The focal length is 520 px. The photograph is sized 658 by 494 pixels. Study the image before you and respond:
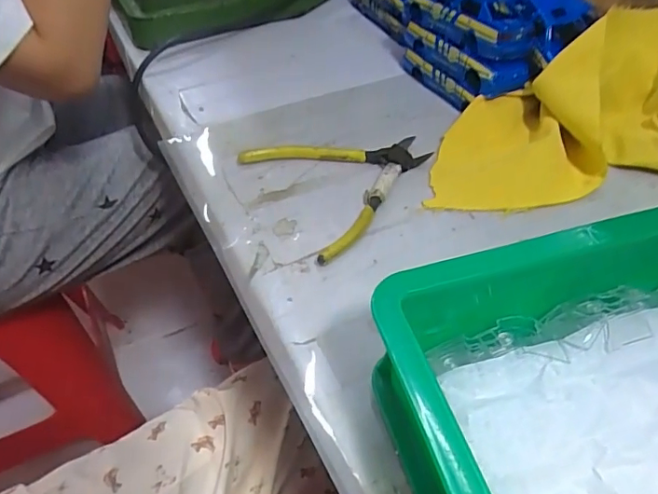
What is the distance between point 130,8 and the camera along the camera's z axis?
0.559 metres

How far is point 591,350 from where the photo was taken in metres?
0.263

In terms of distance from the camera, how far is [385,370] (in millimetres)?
292

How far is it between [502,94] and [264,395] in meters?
0.362

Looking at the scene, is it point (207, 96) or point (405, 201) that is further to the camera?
point (207, 96)

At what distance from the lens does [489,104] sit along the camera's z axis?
47.5 cm

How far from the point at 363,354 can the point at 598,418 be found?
0.427 feet

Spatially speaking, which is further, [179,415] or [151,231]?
[151,231]

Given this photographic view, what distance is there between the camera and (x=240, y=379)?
20.73 inches

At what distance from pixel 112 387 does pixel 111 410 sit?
0.128 ft

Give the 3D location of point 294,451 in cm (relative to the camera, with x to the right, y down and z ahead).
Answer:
(-3.5, 20.7, 53.1)

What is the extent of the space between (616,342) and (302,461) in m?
0.374

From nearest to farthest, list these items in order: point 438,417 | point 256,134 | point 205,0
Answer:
point 438,417 → point 256,134 → point 205,0

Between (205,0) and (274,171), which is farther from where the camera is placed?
(205,0)

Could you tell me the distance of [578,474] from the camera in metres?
0.218

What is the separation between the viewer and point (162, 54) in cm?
55.4

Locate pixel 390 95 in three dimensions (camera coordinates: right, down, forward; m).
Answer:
(0.060, -0.149, 0.517)

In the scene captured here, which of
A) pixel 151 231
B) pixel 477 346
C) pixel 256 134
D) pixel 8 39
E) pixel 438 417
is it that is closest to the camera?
pixel 438 417

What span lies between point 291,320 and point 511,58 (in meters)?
0.308

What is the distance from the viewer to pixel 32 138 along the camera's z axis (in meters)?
0.615

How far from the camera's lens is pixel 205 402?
0.511 metres

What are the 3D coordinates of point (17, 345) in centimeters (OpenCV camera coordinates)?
(-39.8, 12.5, 67.0)

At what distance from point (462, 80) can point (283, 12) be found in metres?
0.263
